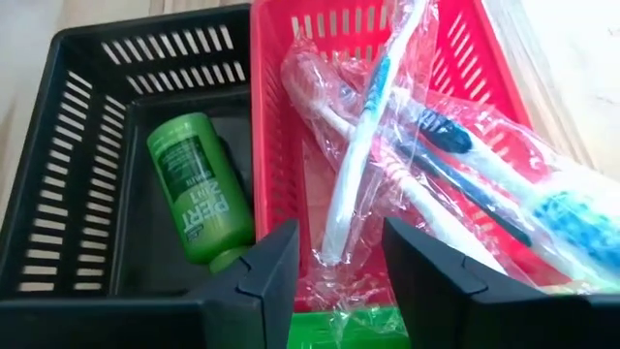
Say how the jaws should travel, in their own frame, to arrive at the wrapped toothbrushes at 407,145. In inches, please. Reply in plain English.

Approximately 1.1 inches to the right, 0.8 inches up and 1.2 inches forward.

How much left-right adjustment before the fingers are lined up with the black basket at 67,194 in inches? Reply in plain English.

About 5.3 inches to the left, I think.

Give a pixel on the red basket, and its distance along the optical axis in inches.

281,145, 6.2 inches

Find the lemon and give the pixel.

I can't find the lemon in this picture.

